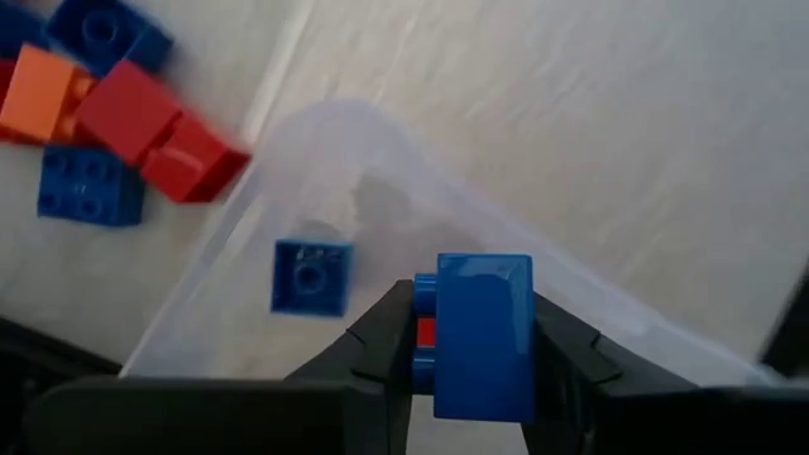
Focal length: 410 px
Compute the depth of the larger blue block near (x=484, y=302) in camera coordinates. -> 80 millimetres
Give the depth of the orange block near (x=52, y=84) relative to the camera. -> 153 millimetres
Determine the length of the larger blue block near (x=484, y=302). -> 32 millimetres
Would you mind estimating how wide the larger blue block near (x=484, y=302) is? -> 18 millimetres
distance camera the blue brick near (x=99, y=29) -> 164 millimetres
